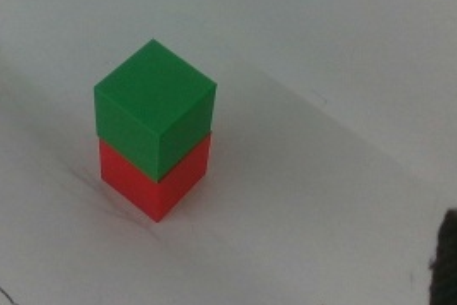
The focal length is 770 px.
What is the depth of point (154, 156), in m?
0.438
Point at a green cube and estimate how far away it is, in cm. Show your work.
Location: (156, 95)
Opposite edges: (118, 152), (187, 65)
Apparent span = sqrt((187 - 118)^2 + (152 - 65)^2) = 111 px
True span ≈ 6.6 cm
Depth = focal length * true span / apparent span = 770 * 6.6 / 111 = 45.8 cm
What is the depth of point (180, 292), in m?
0.468
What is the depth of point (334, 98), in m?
0.563
